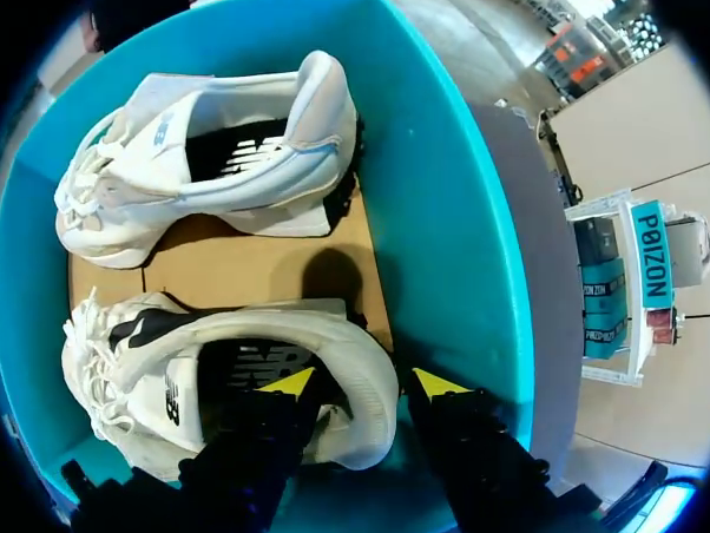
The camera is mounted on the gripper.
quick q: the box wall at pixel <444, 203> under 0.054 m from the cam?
no
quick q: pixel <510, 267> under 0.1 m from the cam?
yes
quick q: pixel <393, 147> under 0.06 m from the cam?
no
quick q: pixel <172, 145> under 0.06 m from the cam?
no
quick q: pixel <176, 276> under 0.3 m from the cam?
yes
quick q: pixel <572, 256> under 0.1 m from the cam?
no
